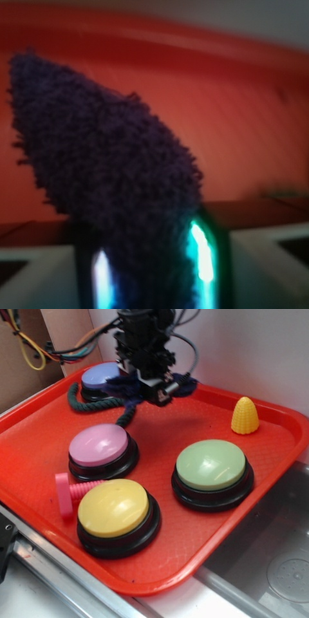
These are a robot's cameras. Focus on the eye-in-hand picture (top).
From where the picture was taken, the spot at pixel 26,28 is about 10 cm away.
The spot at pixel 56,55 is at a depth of 11 cm.
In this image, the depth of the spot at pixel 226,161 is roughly 11 cm.
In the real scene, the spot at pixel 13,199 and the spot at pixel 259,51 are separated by 14 cm, point to point.
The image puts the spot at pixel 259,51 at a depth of 10 cm.
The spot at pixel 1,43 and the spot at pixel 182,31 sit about 9 cm from each other.
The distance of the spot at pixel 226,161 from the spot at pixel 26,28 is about 12 cm.
